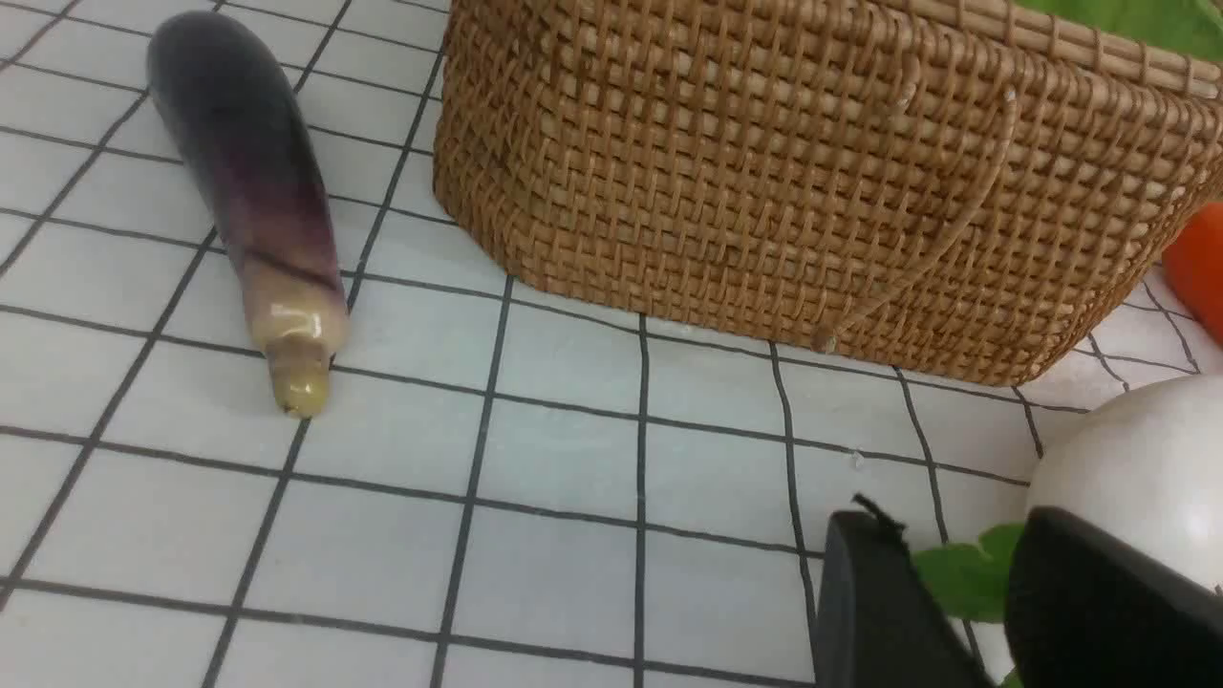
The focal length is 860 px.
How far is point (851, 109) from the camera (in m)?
0.23
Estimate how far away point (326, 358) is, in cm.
24.5
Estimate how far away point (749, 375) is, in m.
0.29
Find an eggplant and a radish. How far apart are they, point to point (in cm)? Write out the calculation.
Eggplant: at (248, 190), depth ≈ 25.8 cm
Radish: at (1137, 469), depth ≈ 24.1 cm
Offset across the image ≈ 26.6 cm
Depth offset = 25.8 - 24.1 = 1.7 cm
Distance = √(offset across the image² + depth offset²) = √(26.6² + 1.7²) = 26.7 cm
